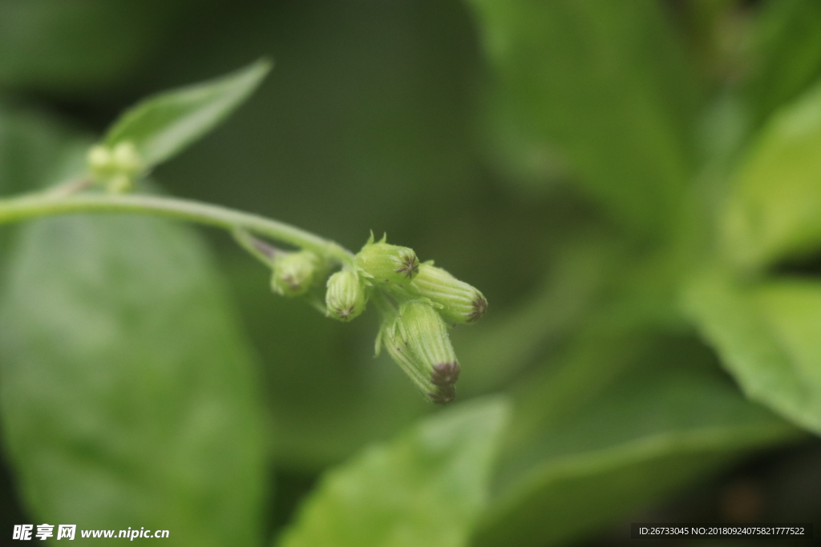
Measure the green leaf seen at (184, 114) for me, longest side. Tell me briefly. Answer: Roughly 1.9 centimetres at its longest.
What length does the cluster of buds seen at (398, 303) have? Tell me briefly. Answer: It's about 2.3 centimetres long.
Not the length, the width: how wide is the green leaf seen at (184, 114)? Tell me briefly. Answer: Around 0.6 centimetres, I'd say.
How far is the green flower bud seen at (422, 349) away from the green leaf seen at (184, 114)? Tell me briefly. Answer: About 4.1 centimetres apart.
